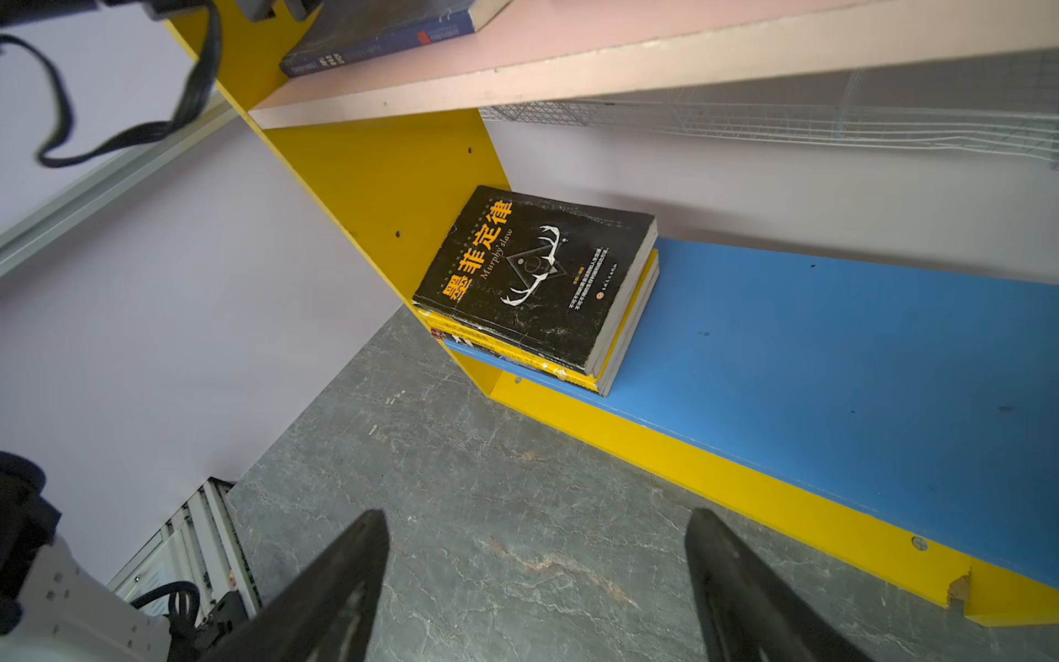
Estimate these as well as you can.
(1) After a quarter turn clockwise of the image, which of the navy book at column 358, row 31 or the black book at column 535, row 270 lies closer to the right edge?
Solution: the navy book
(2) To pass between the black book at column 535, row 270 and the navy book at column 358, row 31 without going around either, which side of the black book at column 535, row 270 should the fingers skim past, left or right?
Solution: left
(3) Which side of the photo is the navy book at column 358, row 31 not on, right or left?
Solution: right
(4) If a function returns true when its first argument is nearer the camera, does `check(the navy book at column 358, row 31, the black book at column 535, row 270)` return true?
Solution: yes
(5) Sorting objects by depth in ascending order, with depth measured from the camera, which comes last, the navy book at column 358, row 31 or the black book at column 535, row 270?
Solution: the black book
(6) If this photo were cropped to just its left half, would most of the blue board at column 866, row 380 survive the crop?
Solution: no
